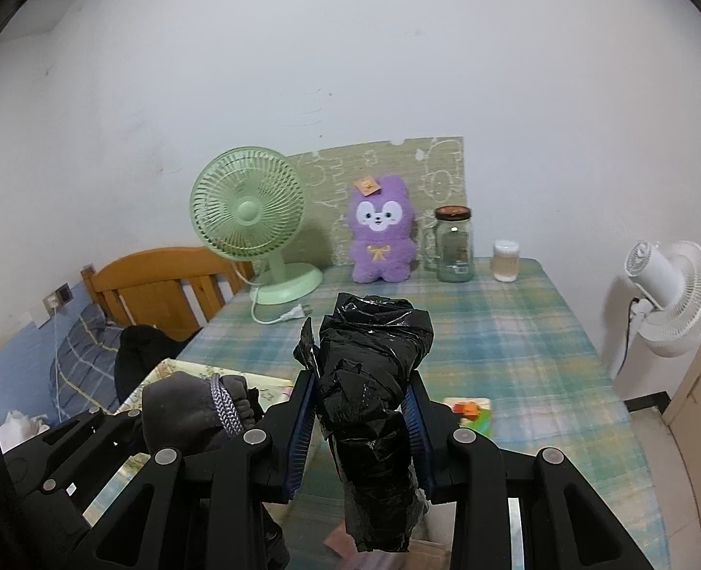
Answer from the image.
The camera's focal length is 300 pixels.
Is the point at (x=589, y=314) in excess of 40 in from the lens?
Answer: no
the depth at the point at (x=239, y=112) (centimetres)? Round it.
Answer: 60
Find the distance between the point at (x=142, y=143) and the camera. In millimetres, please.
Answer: 666
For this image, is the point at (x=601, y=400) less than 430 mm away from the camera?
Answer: yes
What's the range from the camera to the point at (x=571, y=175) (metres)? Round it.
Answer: 0.51
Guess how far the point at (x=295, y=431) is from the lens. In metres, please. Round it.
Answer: 0.08
